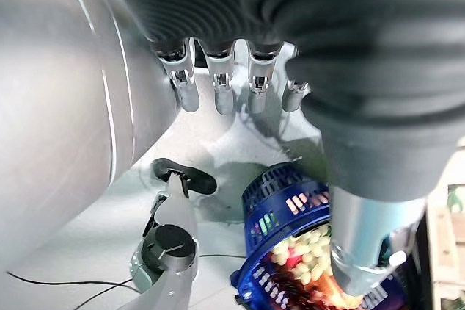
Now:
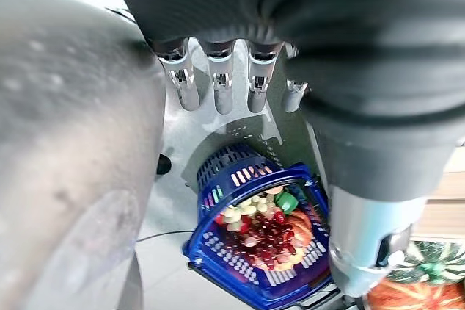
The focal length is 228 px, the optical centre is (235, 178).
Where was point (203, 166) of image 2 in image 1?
[250, 188]
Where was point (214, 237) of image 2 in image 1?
[261, 268]
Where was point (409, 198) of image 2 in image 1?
on the gripper
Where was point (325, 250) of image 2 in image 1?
[386, 296]
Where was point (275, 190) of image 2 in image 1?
hidden
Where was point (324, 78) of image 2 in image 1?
on the gripper
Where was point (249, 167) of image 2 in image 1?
[306, 194]
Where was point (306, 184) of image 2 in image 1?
hidden
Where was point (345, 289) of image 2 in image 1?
on the gripper
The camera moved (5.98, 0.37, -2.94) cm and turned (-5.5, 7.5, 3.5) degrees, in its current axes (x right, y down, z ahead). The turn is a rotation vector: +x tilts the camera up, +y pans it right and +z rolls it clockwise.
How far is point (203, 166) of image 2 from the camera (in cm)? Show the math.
Match in image 1: (250, 188)
Lens distortion: small
With the camera's turn undone = (250, 188) rotated by (5.5, -7.5, -3.5) degrees = (220, 166)
Disparity in x = 220 - 203 = 17 px
Pixels from centre = 220 - 235 = -15 px
Depth = (focal length * move right - pixels from centre * move ahead) / disparity = (228 * 5.98 - (-15) * (-2.94)) / 17 = (1363.44 - 44.1) / 17 = 1319.34 / 17 = 77.6 cm
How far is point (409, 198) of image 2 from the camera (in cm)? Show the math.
Match in image 1: it moves with the camera, so can't triangulate
Estimated depth ~ 6.0 cm
